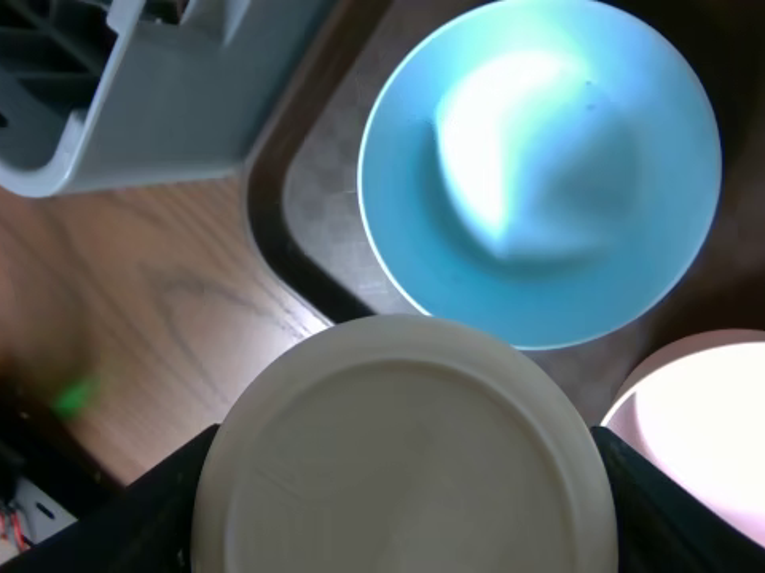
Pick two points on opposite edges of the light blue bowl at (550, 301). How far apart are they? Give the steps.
Real size ~ 11.8 cm
Edge pixels: (375, 107), (707, 229)
Size in the image = sqrt((707 - 375)**2 + (229 - 107)**2) = 354 px
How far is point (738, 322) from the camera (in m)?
0.216
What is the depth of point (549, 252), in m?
0.223
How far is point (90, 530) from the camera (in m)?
0.064
